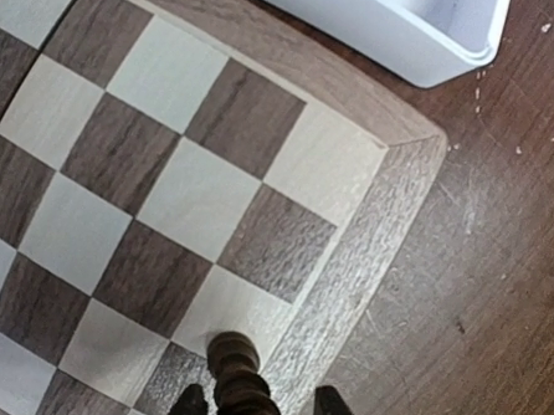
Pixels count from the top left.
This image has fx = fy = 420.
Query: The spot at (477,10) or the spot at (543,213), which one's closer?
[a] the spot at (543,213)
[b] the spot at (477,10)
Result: [b] the spot at (477,10)
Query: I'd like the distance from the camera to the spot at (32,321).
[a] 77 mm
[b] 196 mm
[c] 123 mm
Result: [c] 123 mm
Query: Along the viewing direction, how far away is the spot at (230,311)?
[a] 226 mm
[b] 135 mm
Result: [b] 135 mm
